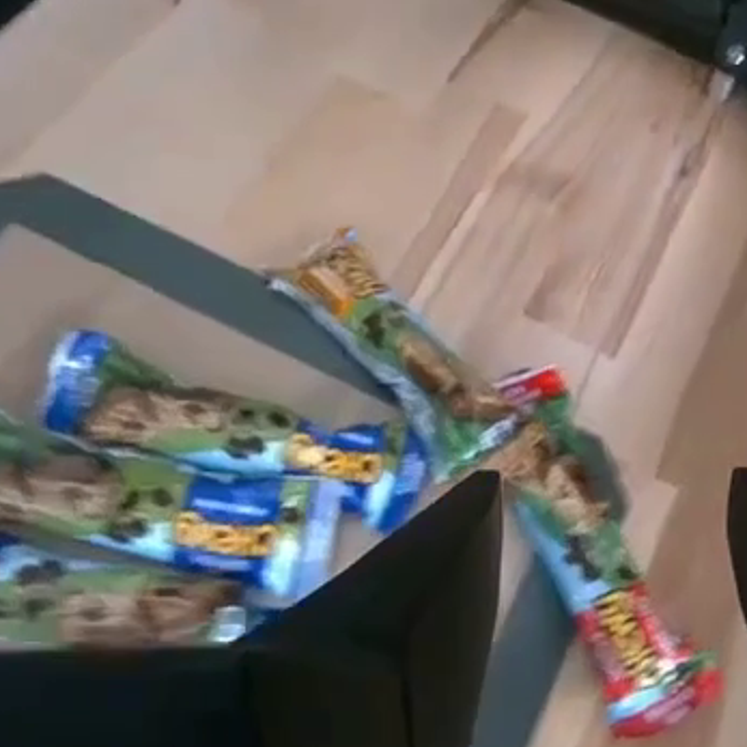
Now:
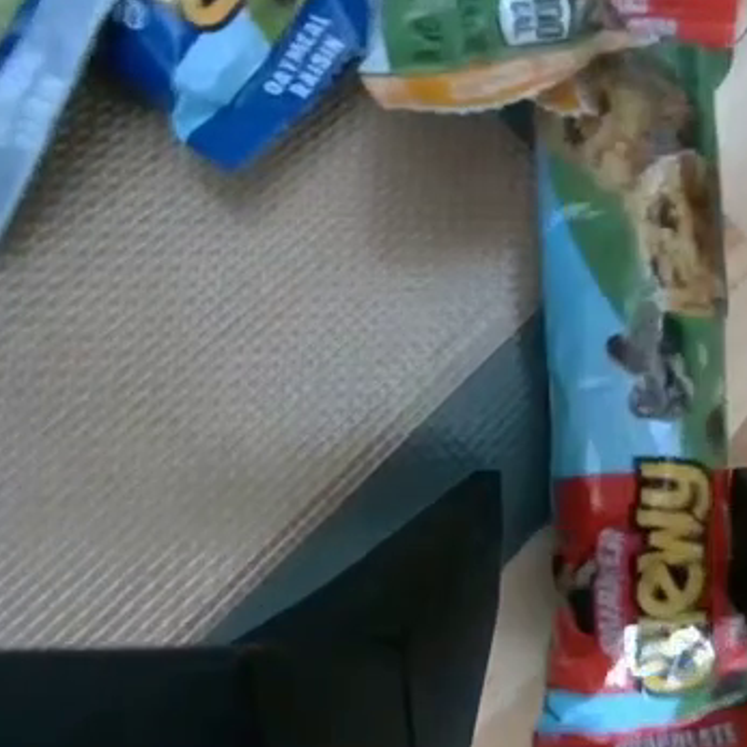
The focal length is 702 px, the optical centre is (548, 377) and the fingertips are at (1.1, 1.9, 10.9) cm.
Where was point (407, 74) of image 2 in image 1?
[451, 469]
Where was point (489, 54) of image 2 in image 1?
[486, 455]
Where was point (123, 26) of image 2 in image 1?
[344, 497]
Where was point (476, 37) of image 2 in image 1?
[478, 451]
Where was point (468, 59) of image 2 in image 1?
[478, 459]
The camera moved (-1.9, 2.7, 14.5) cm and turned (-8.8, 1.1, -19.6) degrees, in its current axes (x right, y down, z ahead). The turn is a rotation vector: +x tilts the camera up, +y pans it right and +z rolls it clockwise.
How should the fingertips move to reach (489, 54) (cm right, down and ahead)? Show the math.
Match in image 1: (486, 455)
Lens distortion: small
Without the rotation = (486, 455) rotated by (8.8, -1.1, 19.6) degrees = (469, 321)
Disparity in y = 321 − 54 = 267 px
Pixels from centre = 321 − 377 = -56 px
Depth = (focal length × move down − pixels from centre × move ahead) ÷ disparity = (702 × 2.7 − (-56) × 14.5) ÷ 267 = (1895.4 − (-812)) ÷ 267 = 2707.4 ÷ 267 = 10.1 cm
Right of the camera = (x − centre x) × depth ÷ focal length = (489 − 548) × 10.1 ÷ 702 = -0.8 cm
Down from the camera = (y − centre y) × depth ÷ focal length = (54 − 377) × 10.1 ÷ 702 = -4.6 cm
From the fingertips = (right, down, depth) − fingertips = (-0.8, -4.6, 10.1) − (1.1, 1.9, 10.9) = (-1.9, -6.5, -0.8) cm
Between the fingers? no
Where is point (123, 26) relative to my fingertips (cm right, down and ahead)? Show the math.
Match in image 1: (344, 497)
Lens distortion: small
Without the rotation = (344, 497) rotated by (8.8, -1.1, 19.6) degrees = (321, 313)
Disparity in y = 313 − 26 = 287 px
Pixels from centre = 313 − 377 = -64 px
Depth = (focal length × move down − pixels from centre × move ahead) ÷ disparity = (702 × 2.7 − (-64) × 14.5) ÷ 287 = (1895.4 − (-928)) ÷ 287 = 2823.4 ÷ 287 = 9.8 cm
Right of the camera = (x − centre x) × depth ÷ focal length = (123 − 548) × 9.8 ÷ 702 = -5.9 cm
Down from the camera = (y − centre y) × depth ÷ focal length = (26 − 377) × 9.8 ÷ 702 = -4.9 cm
From the fingertips = (right, down, depth) − fingertips = (-5.9, -4.9, 9.8) − (1.1, 1.9, 10.9) = (-7.0, -6.8, -1.1) cm
Between the fingers? no
